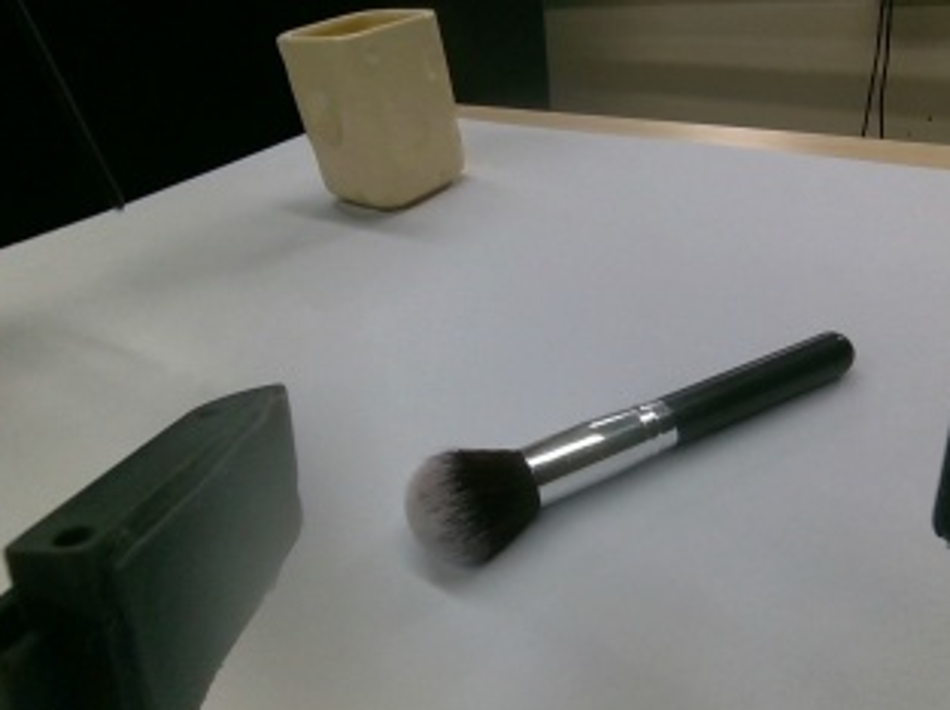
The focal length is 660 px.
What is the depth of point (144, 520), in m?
0.06
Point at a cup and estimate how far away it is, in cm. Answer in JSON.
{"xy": [365, 65], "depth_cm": 38.3}
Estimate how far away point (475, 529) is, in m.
0.19
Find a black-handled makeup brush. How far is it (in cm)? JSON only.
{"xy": [481, 493], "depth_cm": 19.1}
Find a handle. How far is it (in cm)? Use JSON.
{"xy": [726, 398], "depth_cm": 22.2}
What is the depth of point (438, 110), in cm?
42.5
